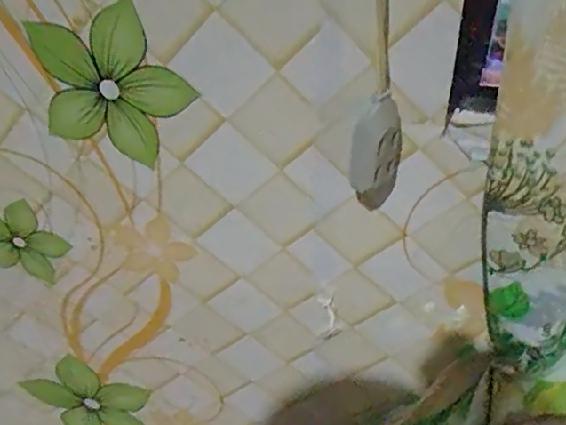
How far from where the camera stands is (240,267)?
0.46 metres

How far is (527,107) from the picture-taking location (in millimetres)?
273

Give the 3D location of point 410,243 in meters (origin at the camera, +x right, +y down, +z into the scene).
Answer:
(0.098, 0.024, 0.414)

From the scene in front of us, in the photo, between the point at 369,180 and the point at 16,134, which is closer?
the point at 369,180

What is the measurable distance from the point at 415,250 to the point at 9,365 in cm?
47.1

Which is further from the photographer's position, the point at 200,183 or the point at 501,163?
the point at 200,183

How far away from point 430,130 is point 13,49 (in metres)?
0.33

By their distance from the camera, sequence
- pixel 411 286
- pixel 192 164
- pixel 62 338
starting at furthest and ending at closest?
pixel 62 338 → pixel 411 286 → pixel 192 164

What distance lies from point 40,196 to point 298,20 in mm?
262

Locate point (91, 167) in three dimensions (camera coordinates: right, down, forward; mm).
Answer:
(-151, -35, 424)

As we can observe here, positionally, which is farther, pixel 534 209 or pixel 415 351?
pixel 415 351

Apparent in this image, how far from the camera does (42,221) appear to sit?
45.9 cm

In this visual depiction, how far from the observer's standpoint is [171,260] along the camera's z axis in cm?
46.7

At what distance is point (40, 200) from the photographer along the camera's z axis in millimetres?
449

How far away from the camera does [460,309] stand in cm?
45.0

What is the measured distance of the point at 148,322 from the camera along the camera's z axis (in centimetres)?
52.1

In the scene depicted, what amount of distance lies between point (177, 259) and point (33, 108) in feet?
0.54

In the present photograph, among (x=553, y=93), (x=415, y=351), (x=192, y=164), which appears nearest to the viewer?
(x=553, y=93)

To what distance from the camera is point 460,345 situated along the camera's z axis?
473 mm

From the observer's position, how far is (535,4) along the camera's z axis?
24.4 cm

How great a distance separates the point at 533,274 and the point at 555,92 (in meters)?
0.12

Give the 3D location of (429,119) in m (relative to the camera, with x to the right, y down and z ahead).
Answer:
(0.095, -0.060, 0.351)

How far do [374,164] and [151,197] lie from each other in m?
0.18
